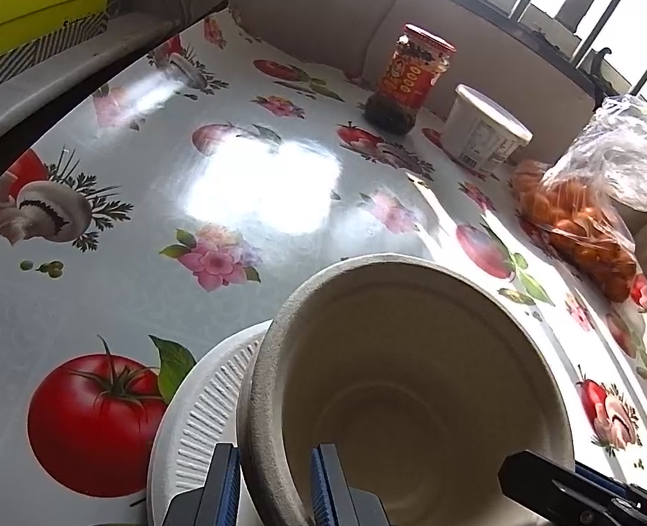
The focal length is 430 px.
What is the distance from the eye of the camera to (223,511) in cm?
8.0

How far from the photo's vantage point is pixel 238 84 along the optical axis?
17.92 inches

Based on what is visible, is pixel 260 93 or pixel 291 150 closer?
pixel 291 150

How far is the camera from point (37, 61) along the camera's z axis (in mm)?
367

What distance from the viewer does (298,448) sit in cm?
14.9

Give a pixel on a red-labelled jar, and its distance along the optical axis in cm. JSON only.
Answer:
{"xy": [410, 79], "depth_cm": 47.0}

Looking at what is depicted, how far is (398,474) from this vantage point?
164mm

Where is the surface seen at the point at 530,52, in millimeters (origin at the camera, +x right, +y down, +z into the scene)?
(370, -387, 631)

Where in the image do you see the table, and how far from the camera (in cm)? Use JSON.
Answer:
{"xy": [107, 174], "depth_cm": 26.5}

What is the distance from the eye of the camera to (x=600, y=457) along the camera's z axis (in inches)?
10.69

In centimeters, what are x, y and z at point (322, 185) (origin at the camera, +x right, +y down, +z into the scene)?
(0.0, -6.5, 35.3)

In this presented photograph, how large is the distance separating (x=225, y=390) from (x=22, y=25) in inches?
16.58

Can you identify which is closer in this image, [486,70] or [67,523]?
[67,523]

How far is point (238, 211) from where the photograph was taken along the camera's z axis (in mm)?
286

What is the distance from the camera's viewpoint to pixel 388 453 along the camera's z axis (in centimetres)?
16.8

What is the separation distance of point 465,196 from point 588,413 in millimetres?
267

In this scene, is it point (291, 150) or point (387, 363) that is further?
point (291, 150)

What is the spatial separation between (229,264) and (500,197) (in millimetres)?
421

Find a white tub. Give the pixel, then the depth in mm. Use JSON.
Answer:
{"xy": [484, 128], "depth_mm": 506}

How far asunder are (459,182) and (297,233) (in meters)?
0.285
